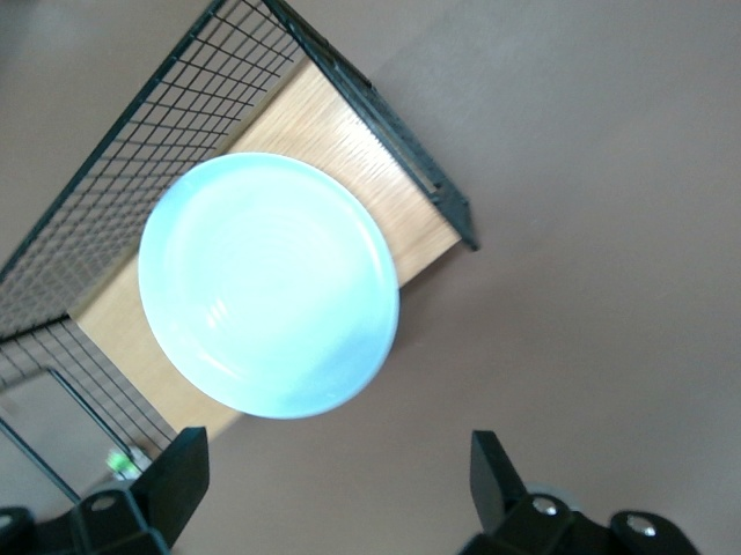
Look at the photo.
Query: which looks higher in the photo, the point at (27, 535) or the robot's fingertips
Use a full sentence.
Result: In the photo, the robot's fingertips appear higher than the point at (27, 535).
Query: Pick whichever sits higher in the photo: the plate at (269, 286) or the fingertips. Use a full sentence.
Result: In the photo, the plate at (269, 286) appears higher than the fingertips.
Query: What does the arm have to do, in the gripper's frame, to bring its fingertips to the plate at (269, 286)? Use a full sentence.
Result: My fingers reach the plate once I move 2 inches to the left, 1 inch up and 6 inches forward.
